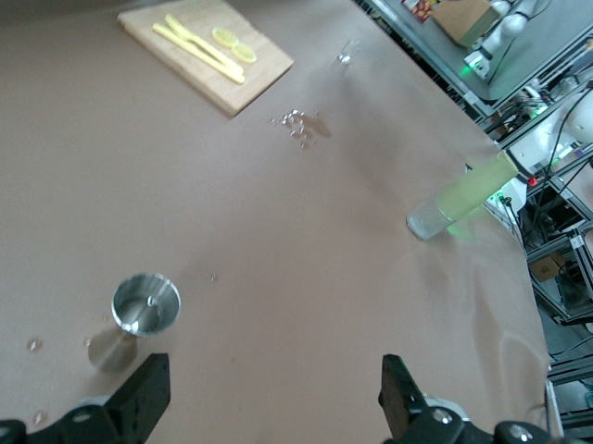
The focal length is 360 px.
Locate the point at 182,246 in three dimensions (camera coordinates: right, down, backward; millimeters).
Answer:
(-143, 25, -436)

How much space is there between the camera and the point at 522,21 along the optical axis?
2.400 metres

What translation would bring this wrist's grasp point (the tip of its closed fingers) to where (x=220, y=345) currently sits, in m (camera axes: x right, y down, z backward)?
(-0.077, 0.070, -0.232)

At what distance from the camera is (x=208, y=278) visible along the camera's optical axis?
433 millimetres

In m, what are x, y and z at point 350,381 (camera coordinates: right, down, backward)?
(0.067, 0.205, -0.470)

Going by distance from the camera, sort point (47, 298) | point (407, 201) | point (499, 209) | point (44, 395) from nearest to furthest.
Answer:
point (44, 395) → point (47, 298) → point (407, 201) → point (499, 209)

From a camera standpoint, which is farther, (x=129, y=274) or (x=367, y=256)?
(x=367, y=256)

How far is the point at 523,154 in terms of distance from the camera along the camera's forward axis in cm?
107.1

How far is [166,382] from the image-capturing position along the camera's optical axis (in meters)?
0.147

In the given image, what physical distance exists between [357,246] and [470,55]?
268.4cm

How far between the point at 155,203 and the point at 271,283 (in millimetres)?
181

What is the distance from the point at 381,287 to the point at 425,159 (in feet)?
1.965

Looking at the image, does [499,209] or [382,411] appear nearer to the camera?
[382,411]

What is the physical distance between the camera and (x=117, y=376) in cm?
32.5

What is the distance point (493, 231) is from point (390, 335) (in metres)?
0.685

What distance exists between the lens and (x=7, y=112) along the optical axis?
1.315 feet

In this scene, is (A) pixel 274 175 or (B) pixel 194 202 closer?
(B) pixel 194 202

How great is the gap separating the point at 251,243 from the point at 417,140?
813 mm

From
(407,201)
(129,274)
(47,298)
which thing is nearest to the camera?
(47,298)

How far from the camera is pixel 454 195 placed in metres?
0.706

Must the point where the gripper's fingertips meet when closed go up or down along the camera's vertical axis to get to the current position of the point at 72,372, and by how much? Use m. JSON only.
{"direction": "down", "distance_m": 0.065}

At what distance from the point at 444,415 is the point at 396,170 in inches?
33.49

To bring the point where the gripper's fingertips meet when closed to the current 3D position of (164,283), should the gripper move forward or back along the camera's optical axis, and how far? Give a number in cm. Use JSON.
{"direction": "forward", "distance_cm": 11.0}

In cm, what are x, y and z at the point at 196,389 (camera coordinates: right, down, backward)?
(-10.3, 16.4, -35.7)

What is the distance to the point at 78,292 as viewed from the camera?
344 millimetres

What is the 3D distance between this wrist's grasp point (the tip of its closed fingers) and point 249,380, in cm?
25.7

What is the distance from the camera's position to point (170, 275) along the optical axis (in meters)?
0.408
